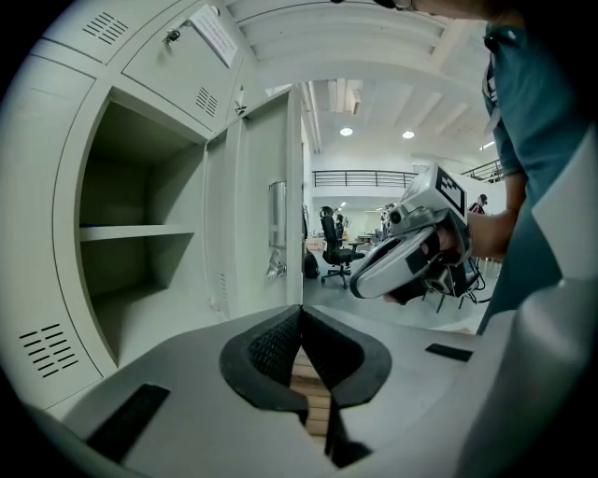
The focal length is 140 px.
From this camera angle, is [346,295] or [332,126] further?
[332,126]

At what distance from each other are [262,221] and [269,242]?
0.033 m

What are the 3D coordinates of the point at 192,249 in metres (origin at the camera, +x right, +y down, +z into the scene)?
(-0.263, 0.034, 0.300)

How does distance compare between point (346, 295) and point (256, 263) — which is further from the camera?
point (346, 295)

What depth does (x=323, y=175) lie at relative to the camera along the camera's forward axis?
6.546m

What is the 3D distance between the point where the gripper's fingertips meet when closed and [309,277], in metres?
2.440

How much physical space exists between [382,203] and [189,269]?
6871mm

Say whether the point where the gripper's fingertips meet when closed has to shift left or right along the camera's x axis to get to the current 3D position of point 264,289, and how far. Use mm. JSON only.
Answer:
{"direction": "left", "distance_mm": 61}

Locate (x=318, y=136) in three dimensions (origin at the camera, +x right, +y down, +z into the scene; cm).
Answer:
(86.3, -451.5, 557.3)

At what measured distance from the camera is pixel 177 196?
31.6cm

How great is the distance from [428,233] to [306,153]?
696.6 centimetres

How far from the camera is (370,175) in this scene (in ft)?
19.175

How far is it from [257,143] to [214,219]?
0.212 meters

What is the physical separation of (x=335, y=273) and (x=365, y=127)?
20.902 feet

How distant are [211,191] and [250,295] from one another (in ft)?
0.864

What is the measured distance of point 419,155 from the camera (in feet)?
15.006

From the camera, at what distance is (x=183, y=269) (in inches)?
12.46

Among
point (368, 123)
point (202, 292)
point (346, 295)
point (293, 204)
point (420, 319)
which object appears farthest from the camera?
point (368, 123)

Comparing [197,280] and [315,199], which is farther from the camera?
[315,199]

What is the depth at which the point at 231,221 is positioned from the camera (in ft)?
0.713

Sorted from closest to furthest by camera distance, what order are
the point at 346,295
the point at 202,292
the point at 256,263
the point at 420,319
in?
1. the point at 256,263
2. the point at 202,292
3. the point at 420,319
4. the point at 346,295

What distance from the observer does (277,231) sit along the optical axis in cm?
18.4

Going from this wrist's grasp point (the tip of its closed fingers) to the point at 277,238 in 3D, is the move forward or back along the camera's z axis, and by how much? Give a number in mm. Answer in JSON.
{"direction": "forward", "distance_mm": 74}

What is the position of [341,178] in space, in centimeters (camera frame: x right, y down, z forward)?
(203.2, -275.9, 632.0)

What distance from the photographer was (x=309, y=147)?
6.027m

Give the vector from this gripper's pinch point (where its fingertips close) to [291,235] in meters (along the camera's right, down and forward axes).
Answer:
(-0.018, -0.054, 0.059)

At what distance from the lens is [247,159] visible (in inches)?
8.25
